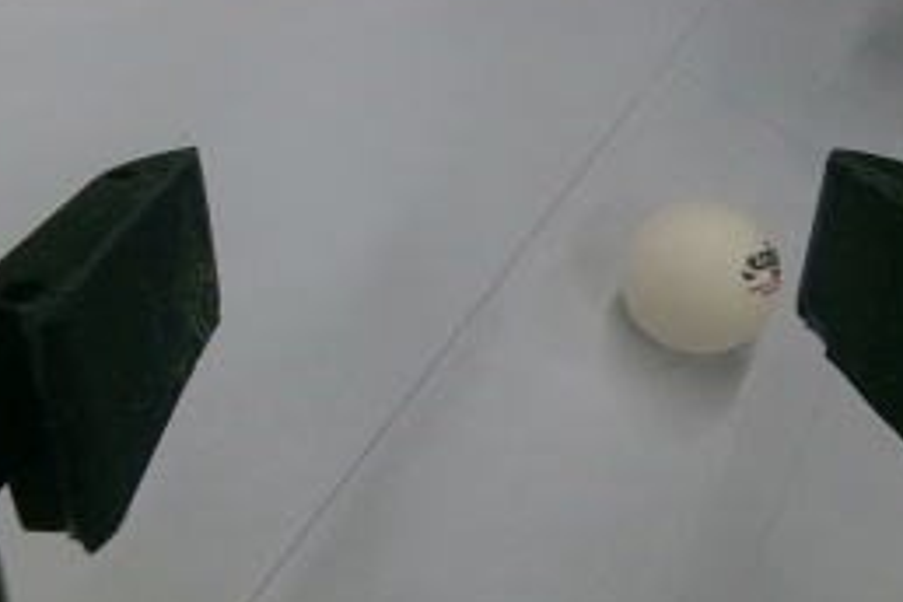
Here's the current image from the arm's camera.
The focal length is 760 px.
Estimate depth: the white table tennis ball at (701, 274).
Approx. 18.2 centimeters
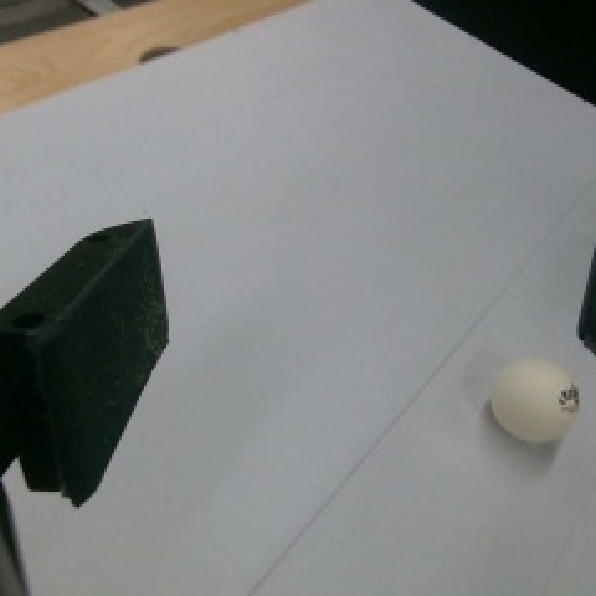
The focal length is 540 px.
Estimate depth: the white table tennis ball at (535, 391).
Approx. 24.2 centimeters
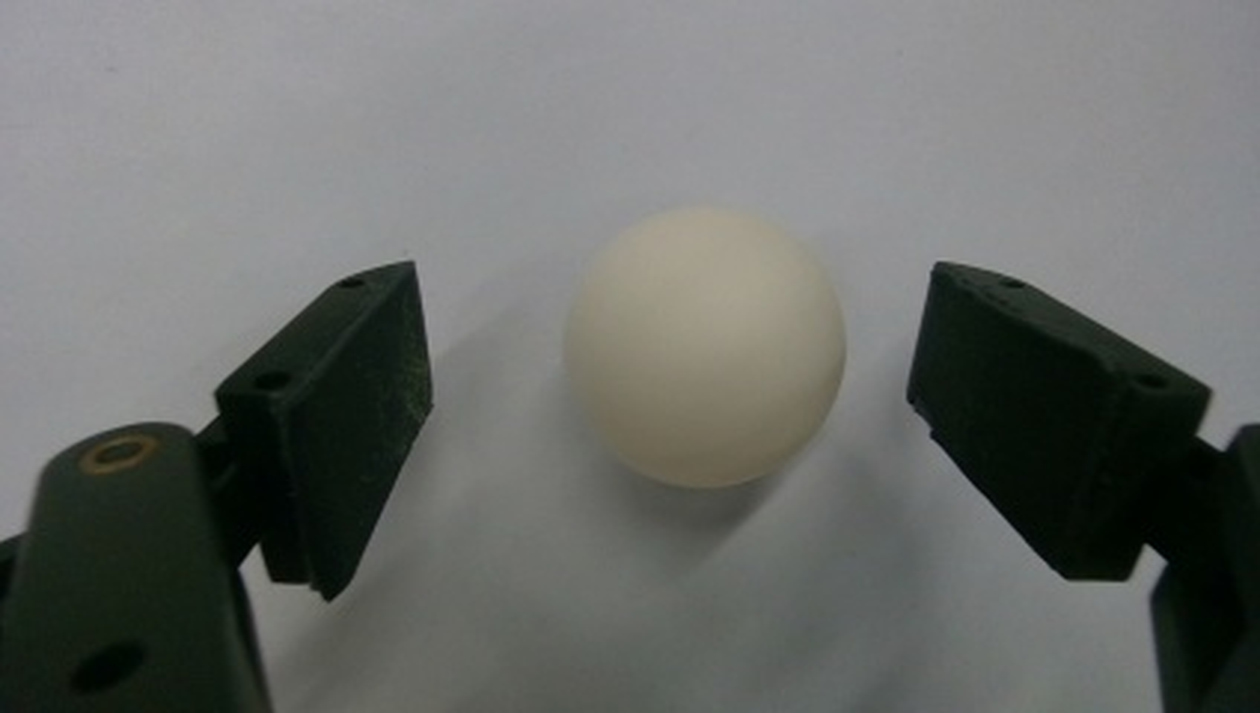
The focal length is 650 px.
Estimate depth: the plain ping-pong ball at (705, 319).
Approx. 7.7 centimeters
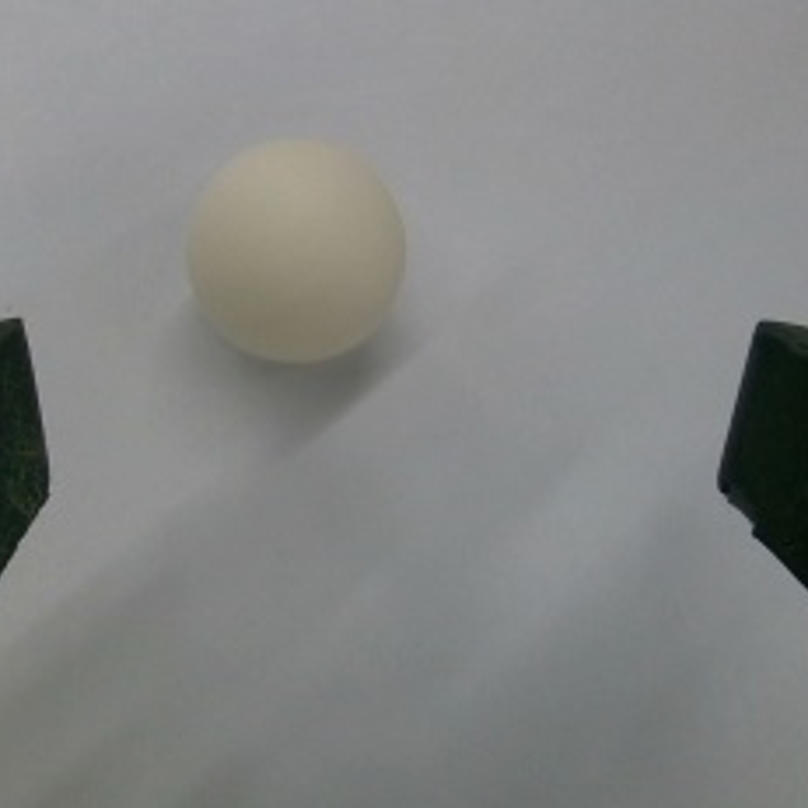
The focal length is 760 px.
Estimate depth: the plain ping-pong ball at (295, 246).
Approx. 12.2 centimeters
